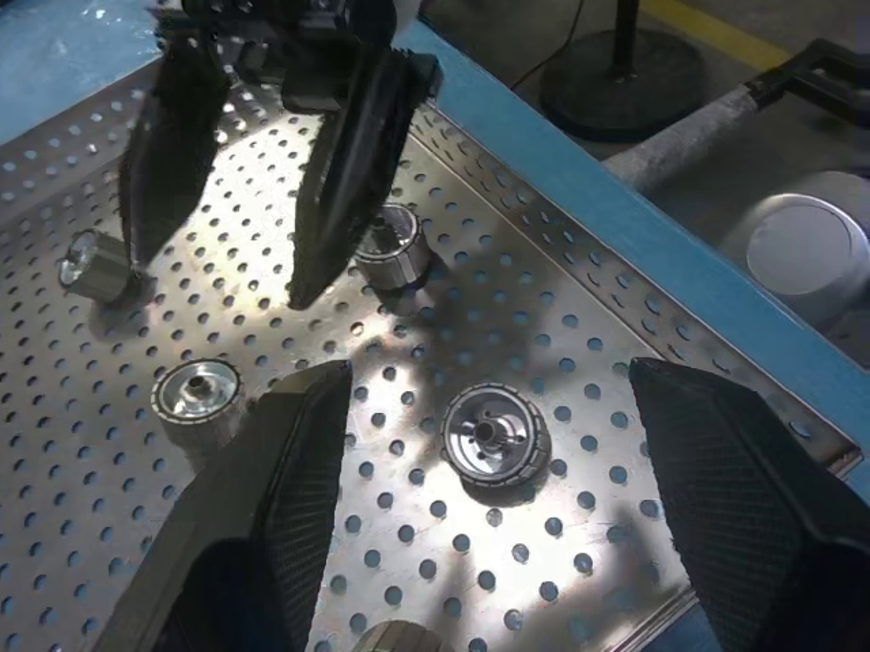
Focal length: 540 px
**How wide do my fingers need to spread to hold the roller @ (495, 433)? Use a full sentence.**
The width across the roller @ (495, 433) works out to 38 mm.

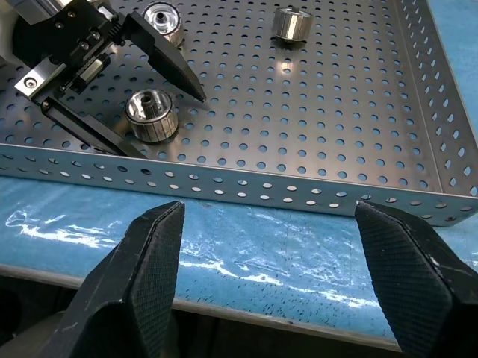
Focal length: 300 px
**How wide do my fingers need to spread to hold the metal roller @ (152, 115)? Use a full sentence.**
The width across the metal roller @ (152, 115) works out to 34 mm.

